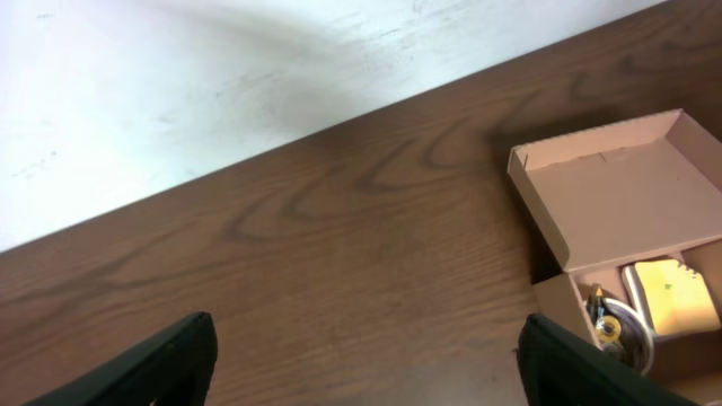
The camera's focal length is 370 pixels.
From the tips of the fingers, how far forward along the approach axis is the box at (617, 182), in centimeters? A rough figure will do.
In the gripper's forward direction, the gap from the tips to the box at (617, 182) measures 30 cm.
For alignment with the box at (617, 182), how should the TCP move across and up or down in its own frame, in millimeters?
In the gripper's own frame, pointing the fingers straight at the box at (617, 182) calls for a shift of 283 mm to the right and 84 mm down.
